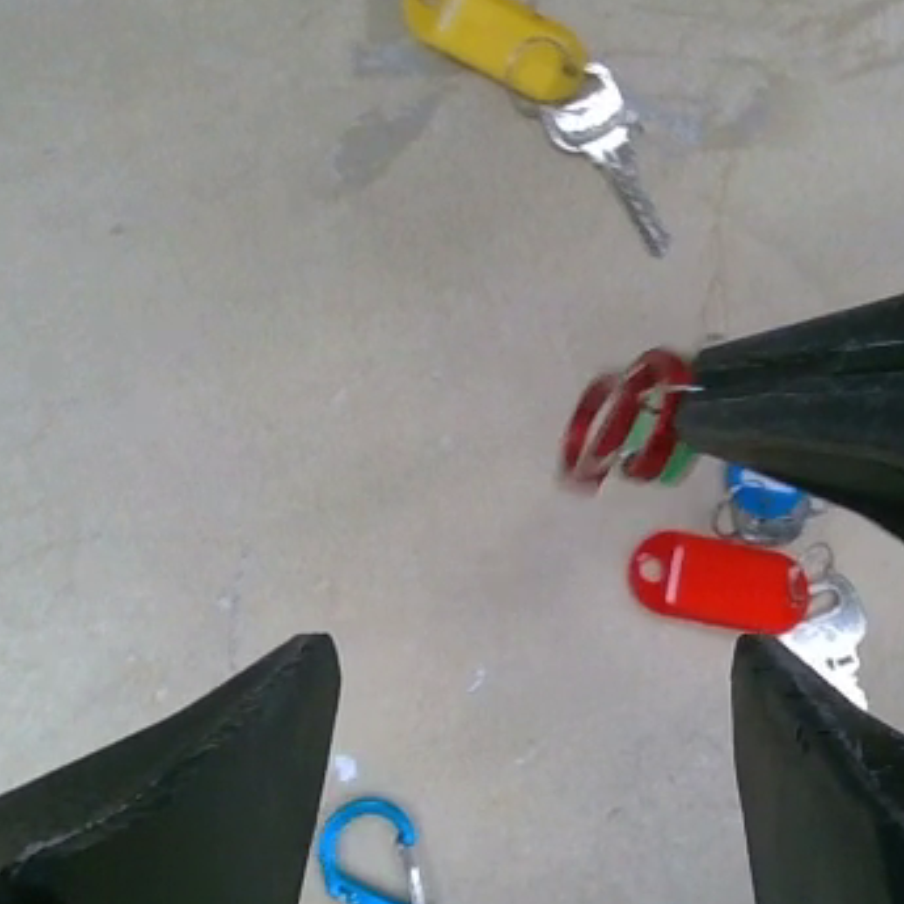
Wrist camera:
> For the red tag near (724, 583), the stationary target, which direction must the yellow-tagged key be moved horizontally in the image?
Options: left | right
right
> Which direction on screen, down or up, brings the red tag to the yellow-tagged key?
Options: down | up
up
